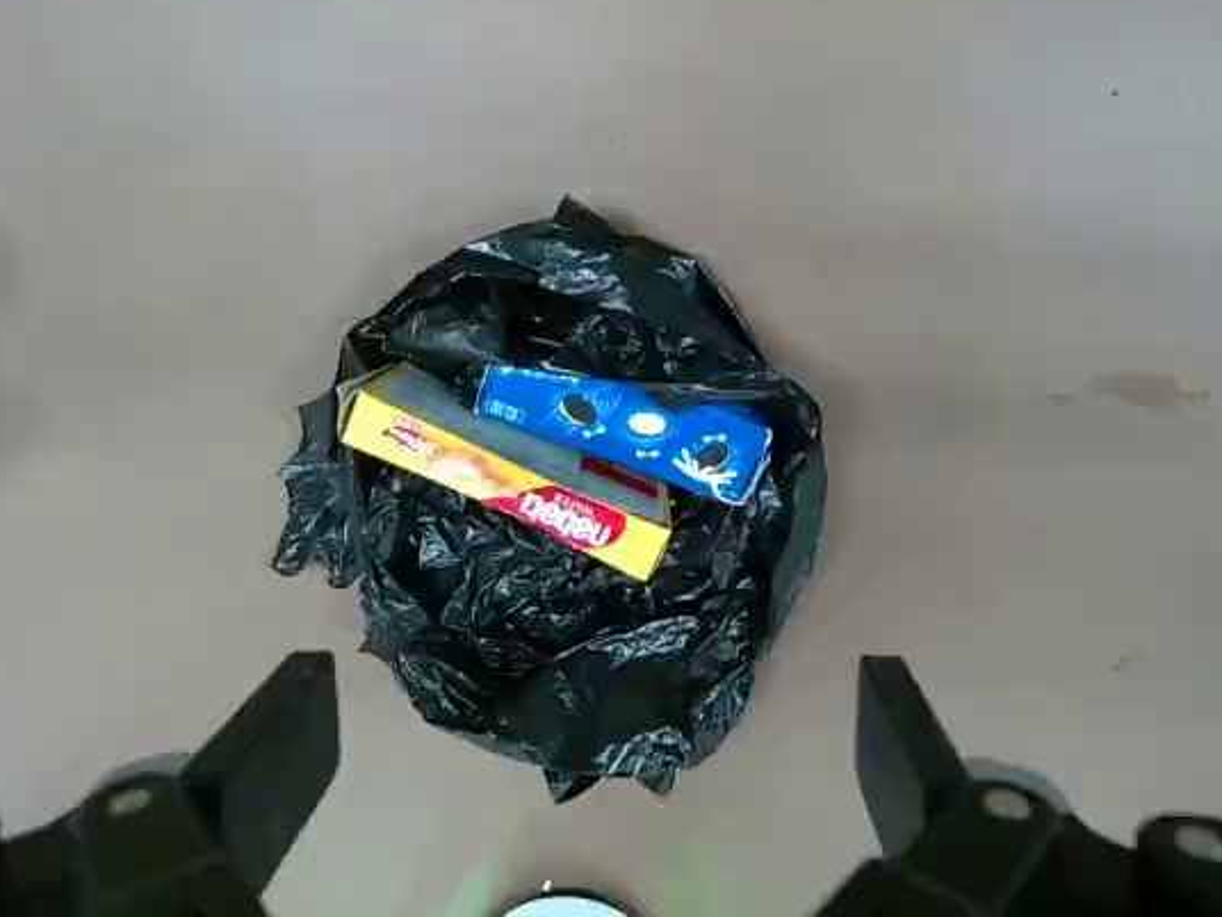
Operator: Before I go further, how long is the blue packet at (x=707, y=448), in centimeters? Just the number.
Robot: 17.6
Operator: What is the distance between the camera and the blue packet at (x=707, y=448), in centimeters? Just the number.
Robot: 53.7
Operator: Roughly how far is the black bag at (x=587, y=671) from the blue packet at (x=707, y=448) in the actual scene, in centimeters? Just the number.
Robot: 19.7
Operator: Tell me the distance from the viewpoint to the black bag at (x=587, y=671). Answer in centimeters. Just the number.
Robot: 61.7
